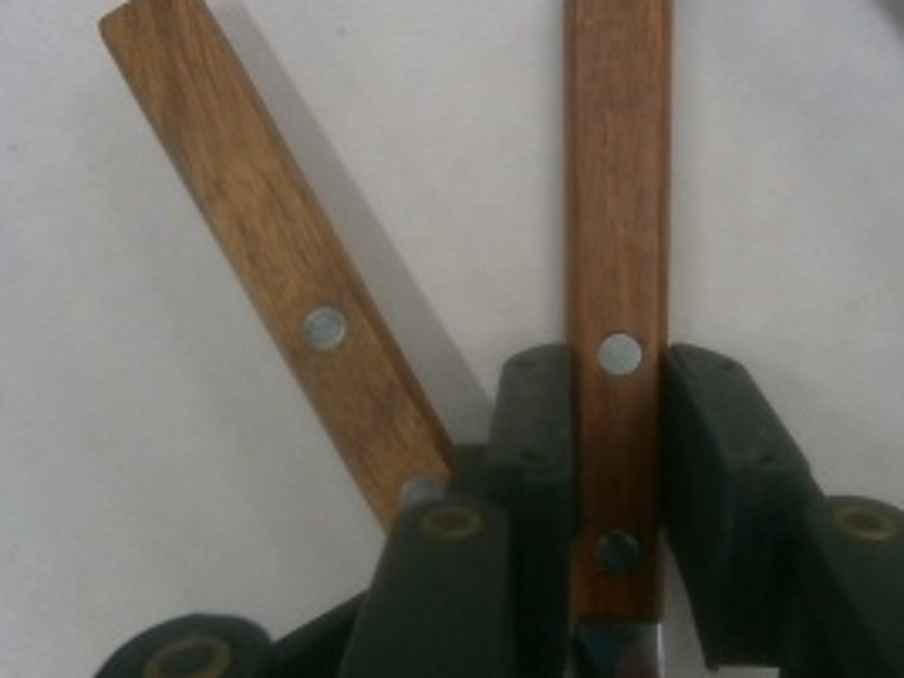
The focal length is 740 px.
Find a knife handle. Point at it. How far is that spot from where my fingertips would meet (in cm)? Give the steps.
Where the fingertips would meet: at (610, 397), depth ≈ 11.2 cm
Knife handle: at (177, 62), depth ≈ 10.6 cm
Ahead = object depth - fingertip depth = 10.6 - 11.2 = -0.6 cm
Right of the fingertips ≈ -6.3 cm
Down from the fingertips ≈ -4.9 cm
Straight-line distance = √(ahead² + right² + down²) = √((-0.6)² + (-6.3)² + (-4.9)²) = 8.0 cm
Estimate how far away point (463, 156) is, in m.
0.117
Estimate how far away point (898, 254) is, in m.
0.113
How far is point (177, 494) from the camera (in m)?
0.114
